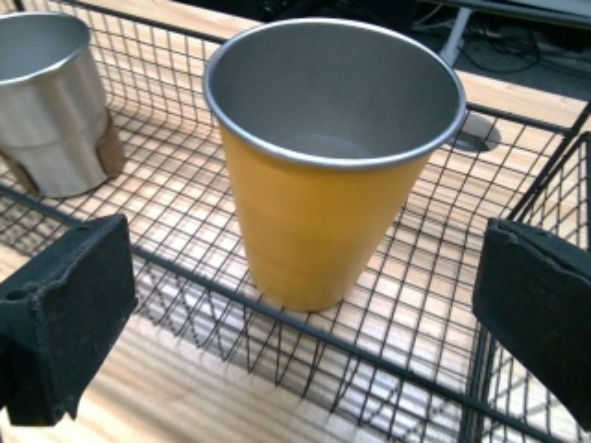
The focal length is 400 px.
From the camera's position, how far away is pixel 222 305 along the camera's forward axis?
205mm

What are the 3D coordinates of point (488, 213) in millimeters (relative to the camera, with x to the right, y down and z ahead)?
(119, -5, 257)

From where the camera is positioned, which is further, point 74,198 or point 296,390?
point 74,198

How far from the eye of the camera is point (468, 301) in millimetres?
216

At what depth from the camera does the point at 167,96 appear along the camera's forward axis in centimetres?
31.9

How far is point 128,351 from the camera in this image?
7.37 inches

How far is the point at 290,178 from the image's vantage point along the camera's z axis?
0.388ft

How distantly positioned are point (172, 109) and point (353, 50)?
0.189m

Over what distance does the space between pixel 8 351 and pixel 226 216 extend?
0.606 feet

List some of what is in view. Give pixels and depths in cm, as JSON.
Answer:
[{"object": "yellow cup", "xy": [322, 185], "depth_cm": 11.8}, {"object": "basket wall", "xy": [433, 364], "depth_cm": 19.3}, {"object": "silver cup", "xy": [36, 102], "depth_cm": 18.9}]

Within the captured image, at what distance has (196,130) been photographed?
29.4 centimetres

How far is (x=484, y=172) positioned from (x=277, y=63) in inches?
7.21

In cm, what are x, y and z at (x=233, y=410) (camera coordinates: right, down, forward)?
(-2.7, 8.3, 17.5)

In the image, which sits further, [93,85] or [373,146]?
[93,85]

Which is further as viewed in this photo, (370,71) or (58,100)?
(58,100)

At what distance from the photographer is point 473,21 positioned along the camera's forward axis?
1.882m

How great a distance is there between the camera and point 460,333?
0.205 m

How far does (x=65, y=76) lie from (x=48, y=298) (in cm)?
17.6
